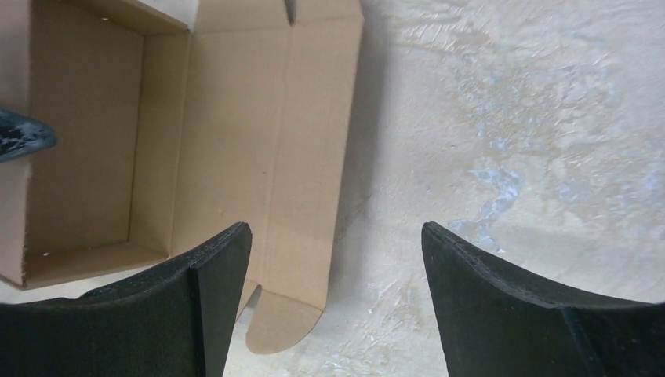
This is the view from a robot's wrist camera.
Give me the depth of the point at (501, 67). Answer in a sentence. The picture puts the point at (501, 67) at a depth of 20.7 cm.
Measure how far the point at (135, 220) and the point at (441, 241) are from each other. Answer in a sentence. The Euclidean distance from the point at (135, 220) to the point at (441, 241) measures 24.9 cm.
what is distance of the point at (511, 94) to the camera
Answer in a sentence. From the viewpoint of this photo, the point at (511, 94) is 20.6 cm away.
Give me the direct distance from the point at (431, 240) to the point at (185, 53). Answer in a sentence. The direct distance between the point at (431, 240) and the point at (185, 53) works out to 23.2 cm.
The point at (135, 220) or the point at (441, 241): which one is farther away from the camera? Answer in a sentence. Between the point at (441, 241) and the point at (135, 220), the one that lies farther from the camera is the point at (135, 220).
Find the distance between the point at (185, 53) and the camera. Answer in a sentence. The z-distance from the camera to the point at (185, 53) is 25.6 cm.
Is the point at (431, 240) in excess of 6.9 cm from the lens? Yep.
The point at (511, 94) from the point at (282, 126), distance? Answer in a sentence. The point at (282, 126) lies at a distance from the point at (511, 94) of about 14.8 cm.
